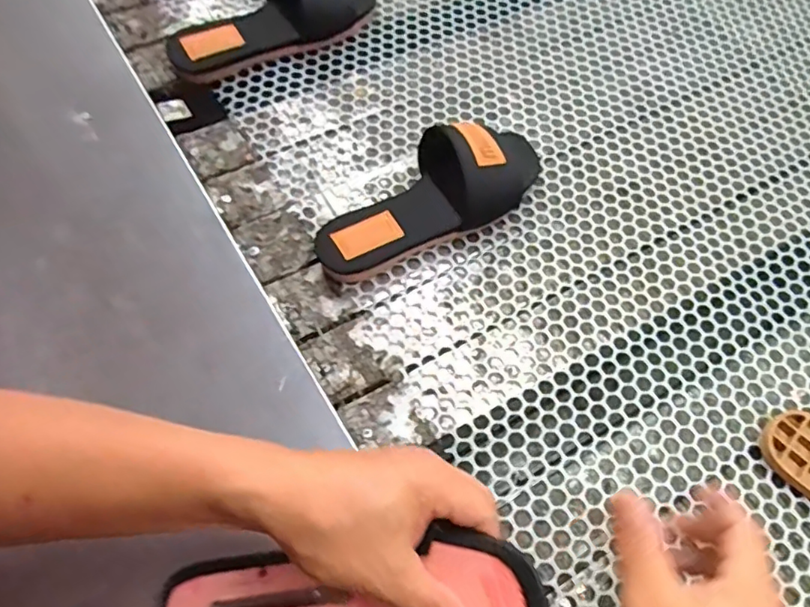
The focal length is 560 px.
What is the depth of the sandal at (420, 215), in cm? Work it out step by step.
Endpoints: (314, 250), (535, 151)
Physical span ≈ 21.1 cm
Apparent span = √((535 - 314)² + (250 - 151)²) = 242 px
Depth = focal length × physical span / apparent span = 560 × 21.1 / 242 = 48.8 cm
